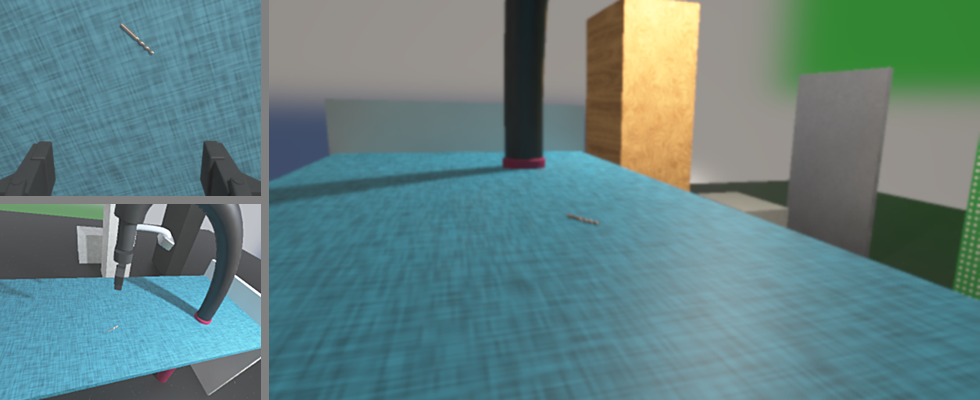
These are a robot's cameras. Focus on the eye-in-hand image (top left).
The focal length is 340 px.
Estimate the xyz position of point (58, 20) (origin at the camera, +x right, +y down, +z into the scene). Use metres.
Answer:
(-0.087, -0.093, 0.408)

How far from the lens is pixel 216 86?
0.438 metres

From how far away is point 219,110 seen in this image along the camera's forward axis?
17.77 inches

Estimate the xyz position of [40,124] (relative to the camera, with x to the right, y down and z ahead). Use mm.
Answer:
(-124, 36, 467)

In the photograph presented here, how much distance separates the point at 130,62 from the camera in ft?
1.402

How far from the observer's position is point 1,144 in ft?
1.583

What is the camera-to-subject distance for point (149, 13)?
0.402m

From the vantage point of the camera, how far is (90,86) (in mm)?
442

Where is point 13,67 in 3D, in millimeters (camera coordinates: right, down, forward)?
(-150, -40, 434)

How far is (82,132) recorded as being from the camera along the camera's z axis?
0.470 meters

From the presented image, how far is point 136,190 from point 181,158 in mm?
86

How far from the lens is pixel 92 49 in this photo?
0.421 meters

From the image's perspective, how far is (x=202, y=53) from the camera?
421 mm

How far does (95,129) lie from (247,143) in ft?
0.686
